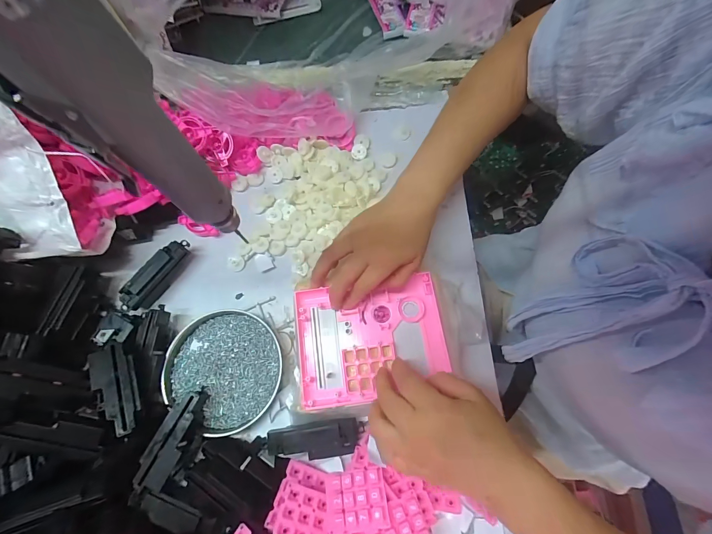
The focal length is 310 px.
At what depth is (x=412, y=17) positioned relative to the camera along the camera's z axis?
503 millimetres

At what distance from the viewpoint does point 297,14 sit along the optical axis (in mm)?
552

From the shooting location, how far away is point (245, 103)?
17.40 inches

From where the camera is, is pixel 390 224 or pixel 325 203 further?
pixel 325 203

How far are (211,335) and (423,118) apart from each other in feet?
1.42

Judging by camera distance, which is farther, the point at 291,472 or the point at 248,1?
the point at 248,1

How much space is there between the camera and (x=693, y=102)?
207 mm

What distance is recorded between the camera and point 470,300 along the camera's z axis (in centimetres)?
40.2

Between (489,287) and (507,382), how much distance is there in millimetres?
132

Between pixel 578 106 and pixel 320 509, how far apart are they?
46.8cm

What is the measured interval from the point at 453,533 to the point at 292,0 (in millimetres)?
813

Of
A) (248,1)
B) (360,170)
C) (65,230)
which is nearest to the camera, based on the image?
(65,230)

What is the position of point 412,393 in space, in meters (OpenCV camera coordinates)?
(0.050, 0.111, 0.277)

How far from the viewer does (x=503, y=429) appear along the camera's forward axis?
0.847ft

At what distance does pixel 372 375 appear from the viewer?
1.151ft

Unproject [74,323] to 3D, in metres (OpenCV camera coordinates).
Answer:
(-0.342, 0.068, 0.381)

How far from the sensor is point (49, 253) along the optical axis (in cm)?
35.3

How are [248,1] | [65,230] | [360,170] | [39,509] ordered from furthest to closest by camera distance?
[248,1] > [360,170] > [65,230] > [39,509]

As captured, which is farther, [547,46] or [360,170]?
[360,170]

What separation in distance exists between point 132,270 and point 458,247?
0.44m

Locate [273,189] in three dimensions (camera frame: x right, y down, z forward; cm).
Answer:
(-12.0, -11.2, 45.5)

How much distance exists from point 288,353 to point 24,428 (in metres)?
0.25

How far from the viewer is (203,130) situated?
1.412 feet
